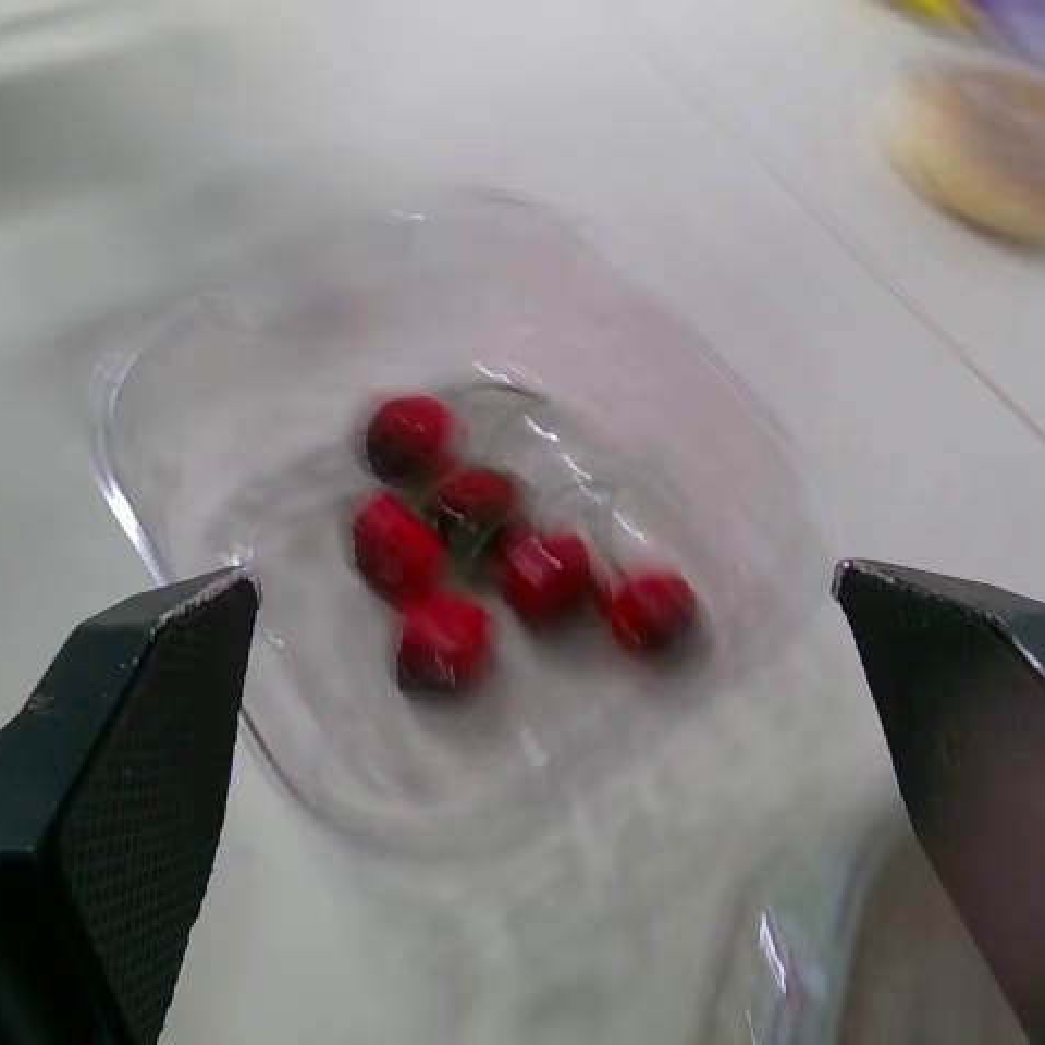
- estimated width of the cherry at <445, 630>: 1.0 inches
